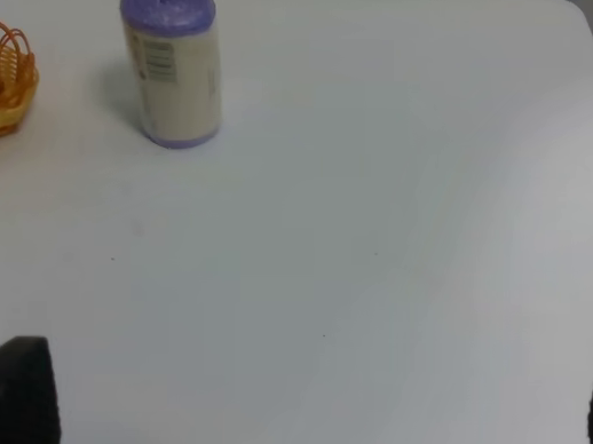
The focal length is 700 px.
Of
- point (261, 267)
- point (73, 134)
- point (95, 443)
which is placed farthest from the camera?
point (73, 134)

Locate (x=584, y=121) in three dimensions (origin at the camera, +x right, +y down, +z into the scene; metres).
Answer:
(0.233, -0.081, 0.560)

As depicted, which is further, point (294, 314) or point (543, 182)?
point (543, 182)

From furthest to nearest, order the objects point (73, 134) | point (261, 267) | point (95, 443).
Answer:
1. point (73, 134)
2. point (261, 267)
3. point (95, 443)

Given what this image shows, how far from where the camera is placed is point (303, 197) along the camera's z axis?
0.503 metres

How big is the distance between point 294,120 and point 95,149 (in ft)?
0.505

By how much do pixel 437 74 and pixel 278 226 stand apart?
0.216 metres

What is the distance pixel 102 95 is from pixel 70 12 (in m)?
0.127

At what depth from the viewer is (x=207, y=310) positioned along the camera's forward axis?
1.443ft

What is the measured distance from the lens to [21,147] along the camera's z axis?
0.531 metres

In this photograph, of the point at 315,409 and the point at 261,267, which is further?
the point at 261,267

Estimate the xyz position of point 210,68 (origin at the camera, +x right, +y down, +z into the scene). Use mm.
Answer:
(-61, -108, 492)

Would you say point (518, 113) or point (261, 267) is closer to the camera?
point (261, 267)

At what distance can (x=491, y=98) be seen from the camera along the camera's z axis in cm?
57.7

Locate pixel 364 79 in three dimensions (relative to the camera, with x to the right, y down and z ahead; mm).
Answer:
(58, -121, 590)

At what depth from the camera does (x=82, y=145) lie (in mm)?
533

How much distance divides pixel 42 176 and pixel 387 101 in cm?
27.3

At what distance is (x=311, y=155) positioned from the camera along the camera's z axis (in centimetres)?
53.0

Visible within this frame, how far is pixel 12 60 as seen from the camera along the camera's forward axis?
553 millimetres

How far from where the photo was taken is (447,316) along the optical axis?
17.30 inches

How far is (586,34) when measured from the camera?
2.086 feet

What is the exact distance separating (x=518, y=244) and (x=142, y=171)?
274 mm

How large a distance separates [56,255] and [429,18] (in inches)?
15.66
